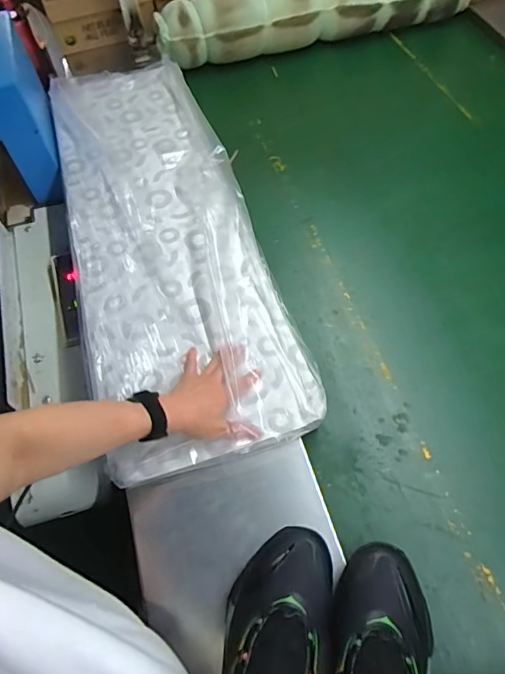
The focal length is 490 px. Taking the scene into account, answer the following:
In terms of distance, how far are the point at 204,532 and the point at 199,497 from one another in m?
0.042

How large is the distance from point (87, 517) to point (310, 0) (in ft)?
3.844

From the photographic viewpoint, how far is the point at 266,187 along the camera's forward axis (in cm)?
95.2

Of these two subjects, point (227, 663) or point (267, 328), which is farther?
point (267, 328)

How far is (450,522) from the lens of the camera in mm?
618

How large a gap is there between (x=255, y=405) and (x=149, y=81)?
81.0 cm

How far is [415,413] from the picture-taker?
70.1cm

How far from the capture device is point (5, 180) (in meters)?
1.098

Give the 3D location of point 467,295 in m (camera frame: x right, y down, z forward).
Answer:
(0.364, -0.070, 0.815)

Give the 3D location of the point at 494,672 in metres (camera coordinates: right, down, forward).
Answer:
(0.269, 0.371, 0.542)

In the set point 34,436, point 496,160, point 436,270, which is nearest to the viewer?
point 34,436

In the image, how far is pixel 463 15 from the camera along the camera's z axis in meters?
1.213

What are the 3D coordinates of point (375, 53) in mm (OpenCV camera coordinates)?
(301, -690, 1168)

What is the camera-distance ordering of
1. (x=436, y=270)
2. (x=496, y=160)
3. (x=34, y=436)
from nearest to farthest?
(x=34, y=436) < (x=436, y=270) < (x=496, y=160)

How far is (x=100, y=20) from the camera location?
1.151 metres

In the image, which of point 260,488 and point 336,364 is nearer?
point 260,488

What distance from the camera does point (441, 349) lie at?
0.759 meters

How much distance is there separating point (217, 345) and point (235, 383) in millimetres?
66

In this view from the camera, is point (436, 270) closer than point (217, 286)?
No

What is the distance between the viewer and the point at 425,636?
0.492m

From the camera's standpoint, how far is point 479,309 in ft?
2.639

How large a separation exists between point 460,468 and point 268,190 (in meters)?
0.602

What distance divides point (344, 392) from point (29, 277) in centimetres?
62.3
